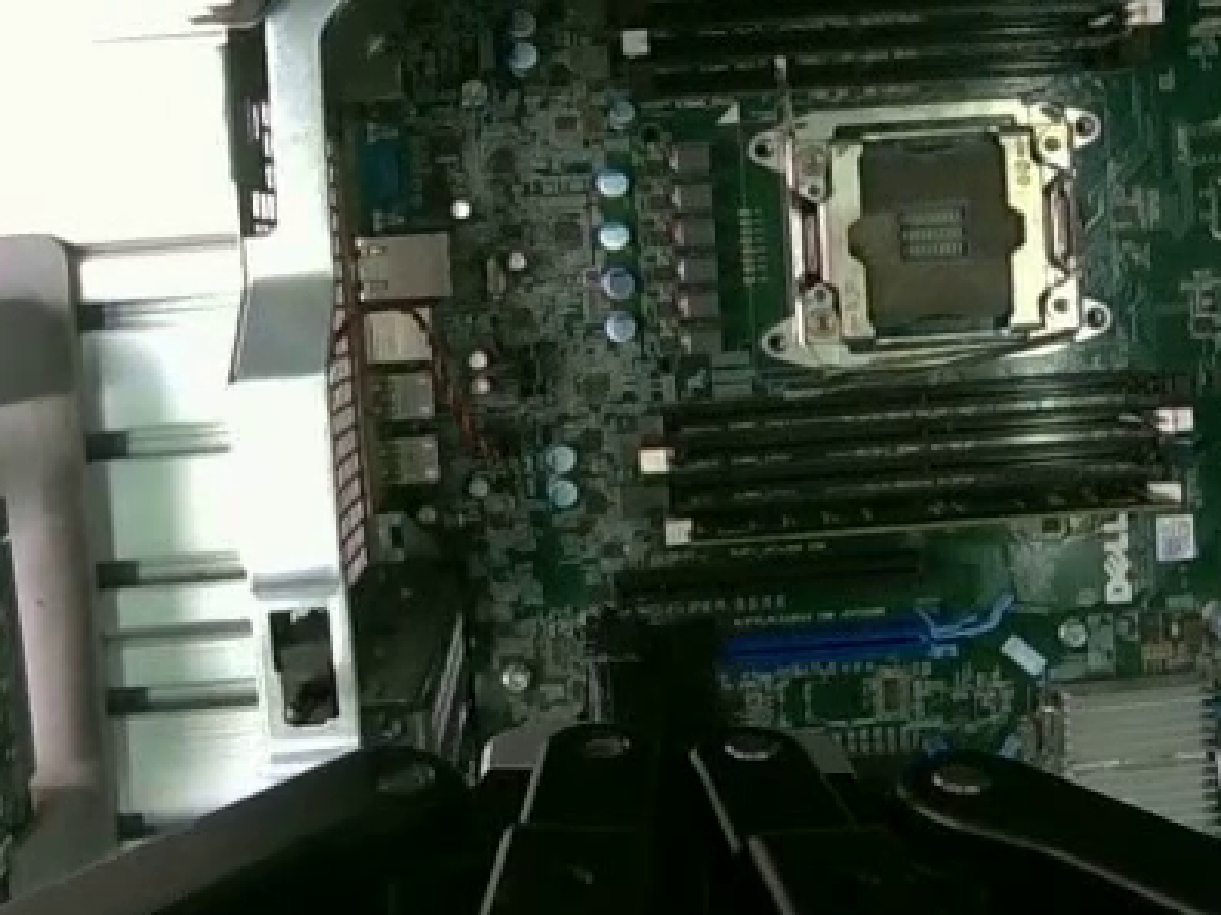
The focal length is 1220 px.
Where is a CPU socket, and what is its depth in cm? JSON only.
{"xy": [932, 207], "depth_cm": 34.8}
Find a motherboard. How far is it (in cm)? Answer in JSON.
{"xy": [883, 321], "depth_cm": 34.8}
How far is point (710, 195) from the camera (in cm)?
34.2
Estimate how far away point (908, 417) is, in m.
0.35
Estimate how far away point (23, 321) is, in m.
0.35
